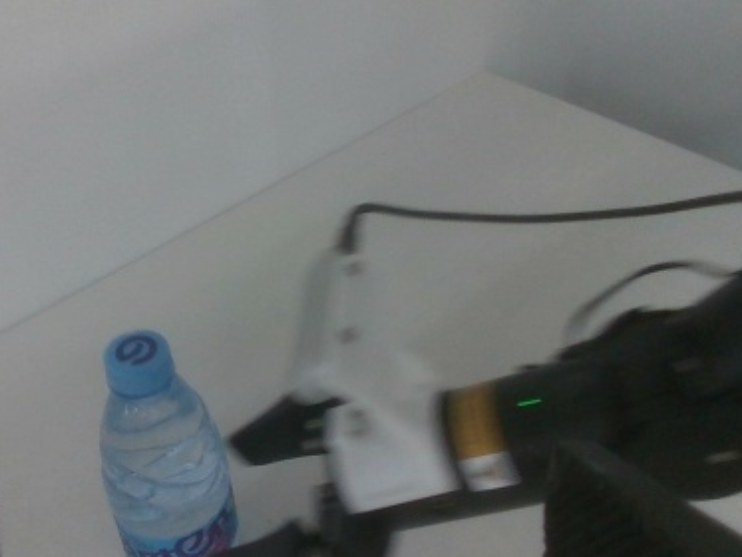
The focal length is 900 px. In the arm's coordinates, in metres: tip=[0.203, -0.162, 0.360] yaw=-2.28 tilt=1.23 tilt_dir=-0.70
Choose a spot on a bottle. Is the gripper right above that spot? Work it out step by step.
Bottle: pixel (166, 474)
Going straight down, the gripper lands: below the image
Gap right in the image ≈ -0.057 m
Gap up in the image ≈ 0.204 m
Image right, in the arm's axes = (cos(yaw), sin(yaw)) = (cos(-2.28), sin(-2.28)) = (-0.651, -0.759)
Image up, in the arm's axes = (-sin(yaw), cos(yaw)) = (0.759, -0.651)
Move = gap right * image right + gap up * image up = -0.057 * (-0.651, -0.759) + 0.204 * (0.759, -0.651) = (0.192, -0.090) m
New position = tip + move = (0.203, -0.162) + (0.192, -0.090) = (0.395, -0.252) m
Length of the move = sqrt(0.192^2 + (-0.090)^2) = 0.212 m
Lined up (within 0.02 m)? 0.212 >= 0.02, so no
